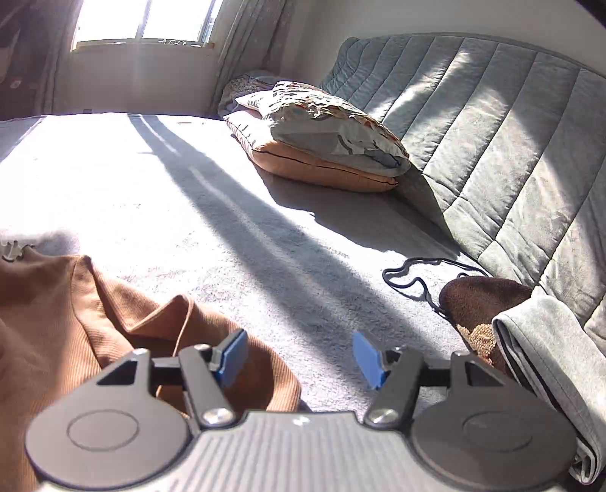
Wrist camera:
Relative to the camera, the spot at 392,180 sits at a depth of 72.8 cm.
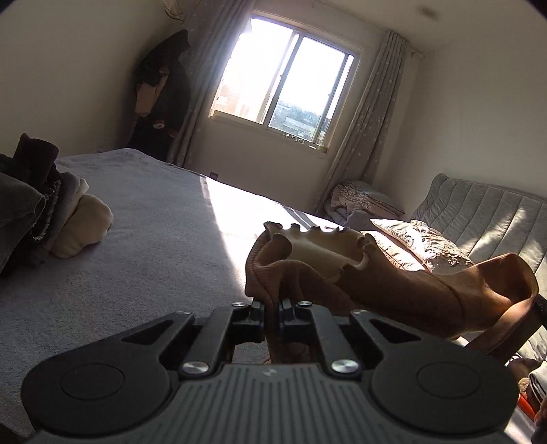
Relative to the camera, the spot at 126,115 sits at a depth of 199.3 cm.
